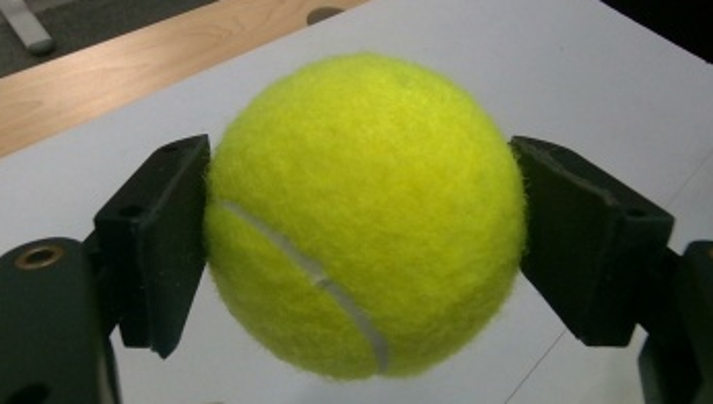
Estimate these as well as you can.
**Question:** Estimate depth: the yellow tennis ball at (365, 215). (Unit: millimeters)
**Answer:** 80 millimeters.

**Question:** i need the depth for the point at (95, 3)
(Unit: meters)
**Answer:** 1.383 meters.

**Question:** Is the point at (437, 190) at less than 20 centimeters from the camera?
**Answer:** Yep.

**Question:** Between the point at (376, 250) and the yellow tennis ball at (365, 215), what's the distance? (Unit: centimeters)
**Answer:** 0.7 centimeters.

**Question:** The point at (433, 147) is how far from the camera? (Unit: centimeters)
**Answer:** 8.5 centimeters.

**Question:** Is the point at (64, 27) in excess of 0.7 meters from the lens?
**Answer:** Yep.

